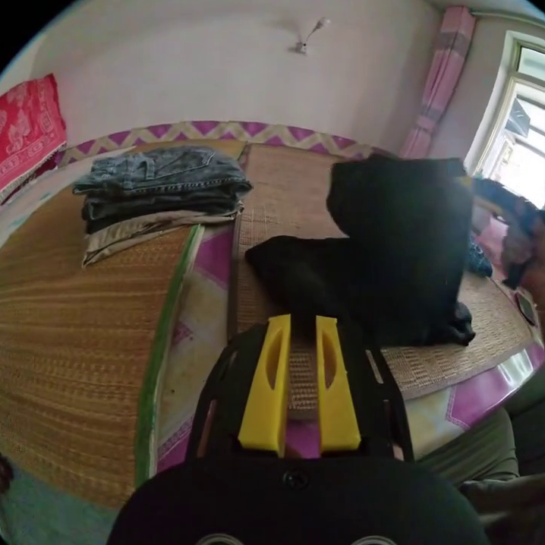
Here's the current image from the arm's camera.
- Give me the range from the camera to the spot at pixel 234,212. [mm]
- Roughly 520 mm.
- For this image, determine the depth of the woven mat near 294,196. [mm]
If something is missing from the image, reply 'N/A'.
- Roughly 714 mm.
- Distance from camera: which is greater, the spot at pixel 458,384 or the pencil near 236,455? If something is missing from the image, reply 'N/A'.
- N/A
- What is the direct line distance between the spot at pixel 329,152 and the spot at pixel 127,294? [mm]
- Roughly 1979 mm.
